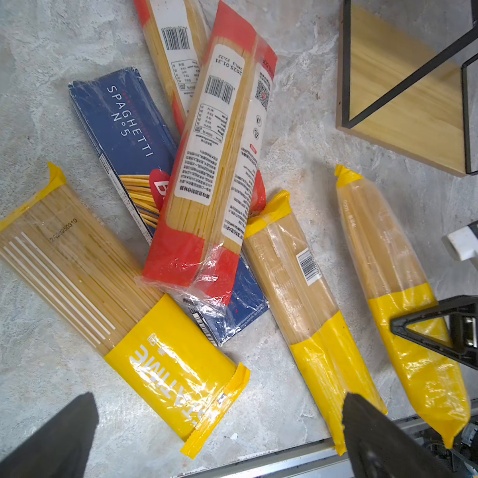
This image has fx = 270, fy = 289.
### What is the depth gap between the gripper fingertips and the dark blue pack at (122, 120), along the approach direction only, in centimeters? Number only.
21.0

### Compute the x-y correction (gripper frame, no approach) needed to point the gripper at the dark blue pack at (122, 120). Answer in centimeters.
left by 9.3 and up by 7.6

